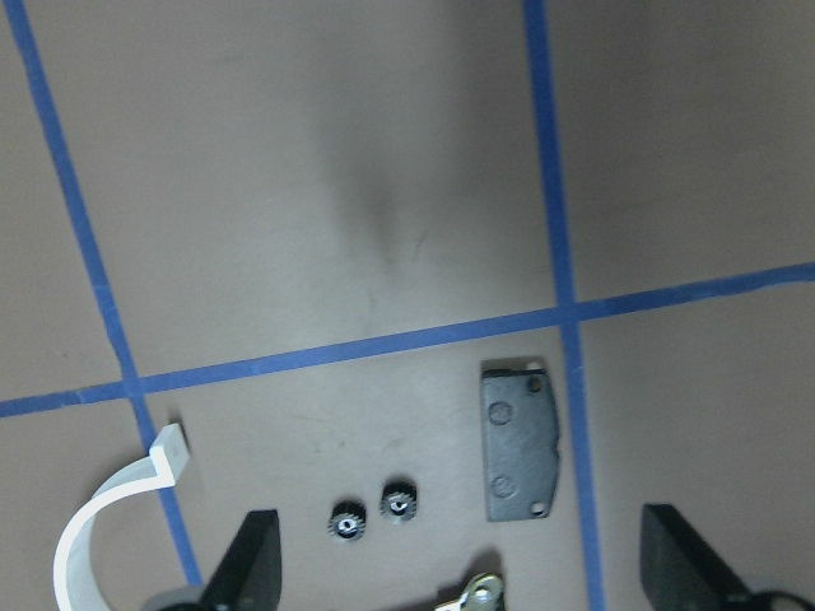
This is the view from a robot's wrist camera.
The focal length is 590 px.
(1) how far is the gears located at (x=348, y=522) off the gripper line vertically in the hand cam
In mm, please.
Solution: down 95 millimetres
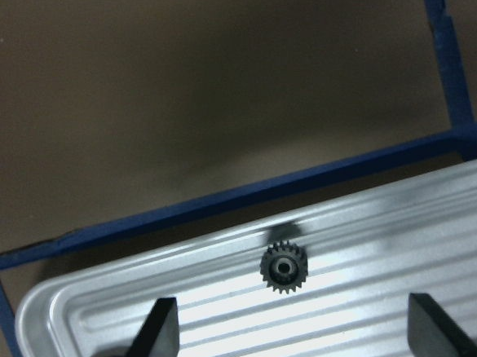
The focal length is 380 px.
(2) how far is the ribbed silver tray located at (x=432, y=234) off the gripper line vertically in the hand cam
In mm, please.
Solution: up 26 millimetres
